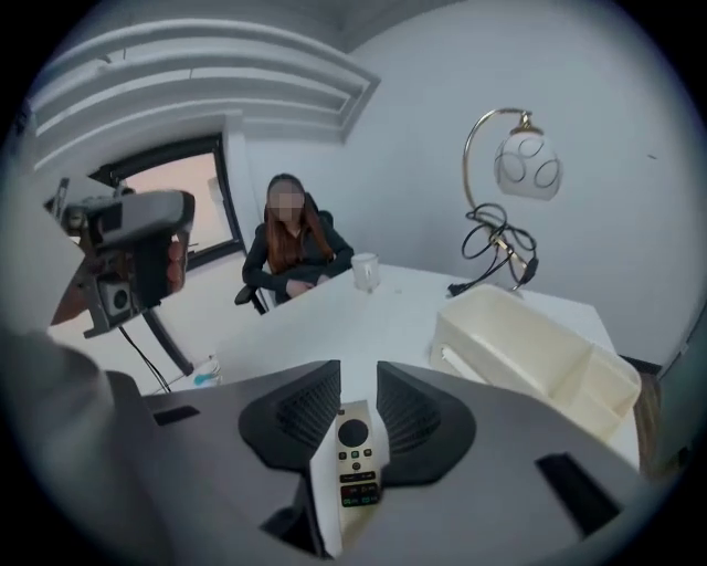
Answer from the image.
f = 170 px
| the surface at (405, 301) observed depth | 0.405 m |
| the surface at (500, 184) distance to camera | 0.228 m |
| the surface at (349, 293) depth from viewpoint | 0.485 m |
